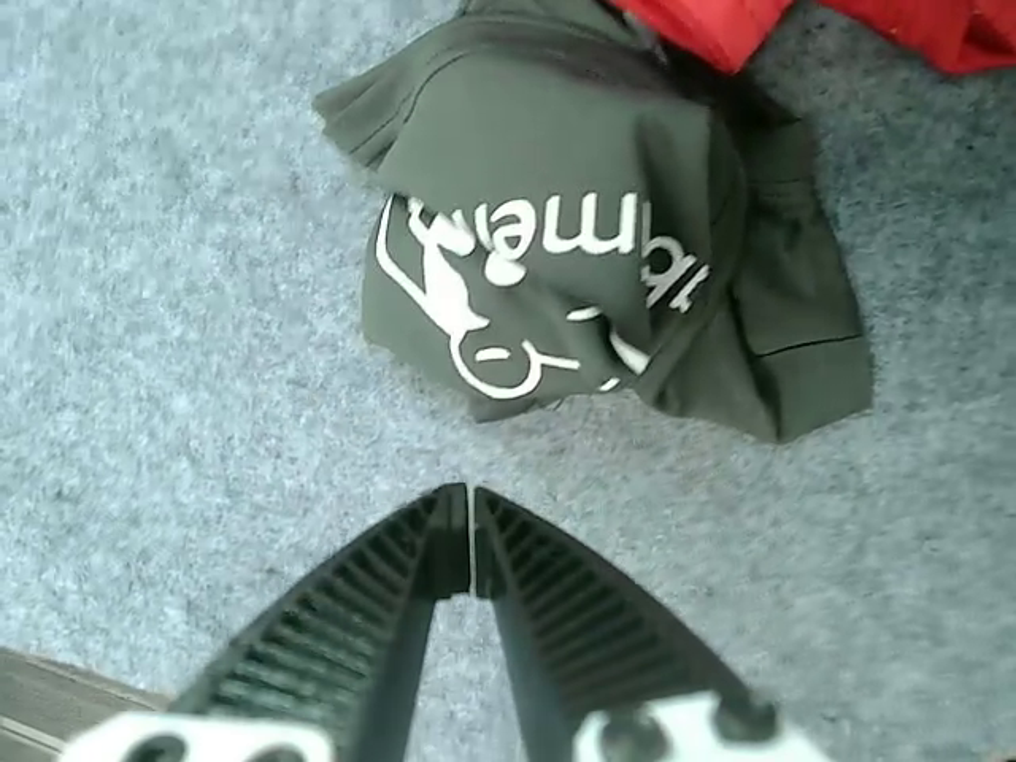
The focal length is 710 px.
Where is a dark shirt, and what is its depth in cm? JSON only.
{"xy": [604, 270], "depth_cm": 15.8}
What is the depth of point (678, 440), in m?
0.251
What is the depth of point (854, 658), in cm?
24.7
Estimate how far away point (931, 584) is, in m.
0.237
